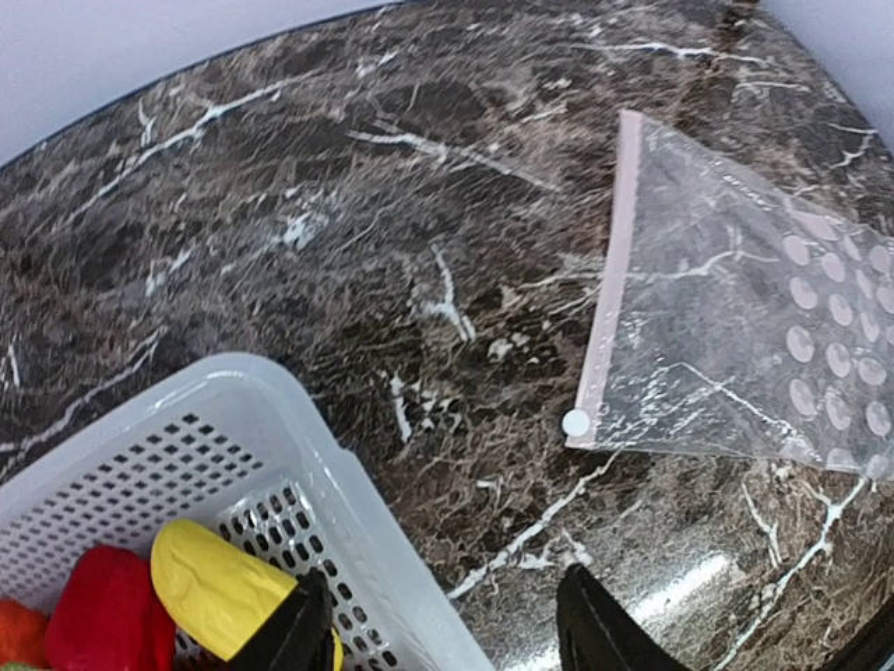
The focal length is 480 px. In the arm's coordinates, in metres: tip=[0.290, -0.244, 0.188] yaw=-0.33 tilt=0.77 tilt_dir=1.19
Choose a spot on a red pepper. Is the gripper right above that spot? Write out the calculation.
Red pepper: pixel (109, 622)
Spot straight below the gripper: (429, 537)
Offset right in the picture ≈ -0.168 m
Offset up in the picture ≈ -0.056 m
Picture right, in the arm's axes = (cos(yaw), sin(yaw)) = (cos(-0.33), sin(-0.33)) = (0.946, -0.324)
Picture up, in the arm's axes = (-sin(yaw), cos(yaw)) = (0.324, 0.946)
Move = offset right × picture right + offset up × picture up = -0.168 × (0.946, -0.324) + (-0.056) × (0.324, 0.946) = (-0.177, 0.001) m
Target = tip + move = (0.290, -0.244) + (-0.177, 0.001) = (0.113, -0.243) m
Length of the move = √((-0.177)² + 0.001²) = 0.177 m
Lined up (within 0.02 m)? 0.177 ≥ 0.02, so no
